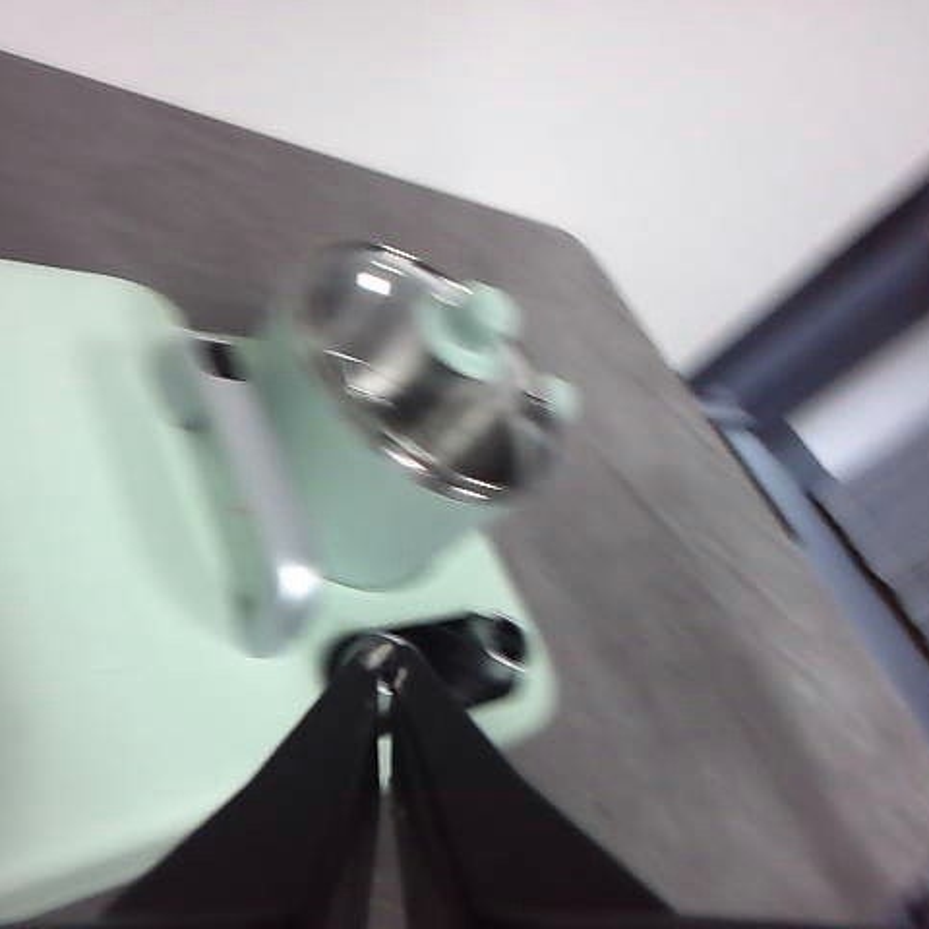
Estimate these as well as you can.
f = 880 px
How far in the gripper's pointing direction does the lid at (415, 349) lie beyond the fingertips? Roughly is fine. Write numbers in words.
Three hundred one millimetres.

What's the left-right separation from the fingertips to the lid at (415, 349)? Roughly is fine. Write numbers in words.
Right by thirteen millimetres.

